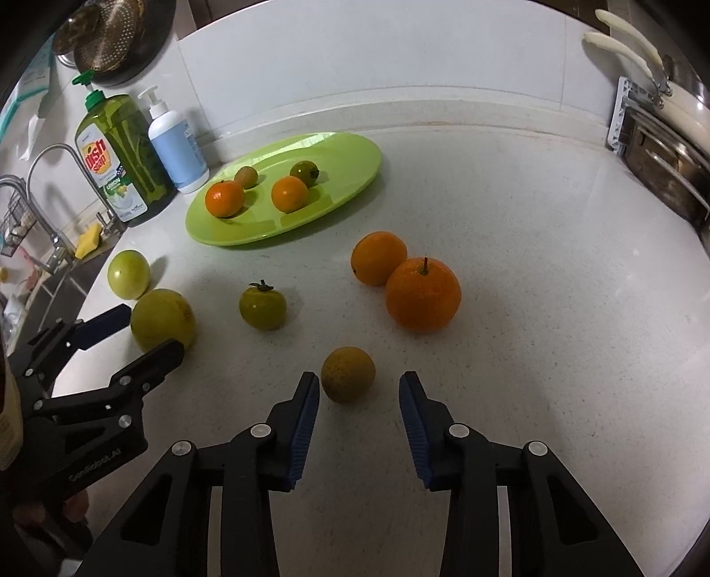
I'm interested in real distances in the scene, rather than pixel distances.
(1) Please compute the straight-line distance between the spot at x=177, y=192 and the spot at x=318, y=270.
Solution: about 0.357 m
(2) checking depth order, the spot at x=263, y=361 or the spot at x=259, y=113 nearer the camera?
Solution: the spot at x=263, y=361
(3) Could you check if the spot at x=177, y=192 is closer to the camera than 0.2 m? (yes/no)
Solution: no
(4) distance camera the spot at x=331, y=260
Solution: about 0.197 m
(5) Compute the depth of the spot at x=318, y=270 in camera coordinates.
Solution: about 0.193 m
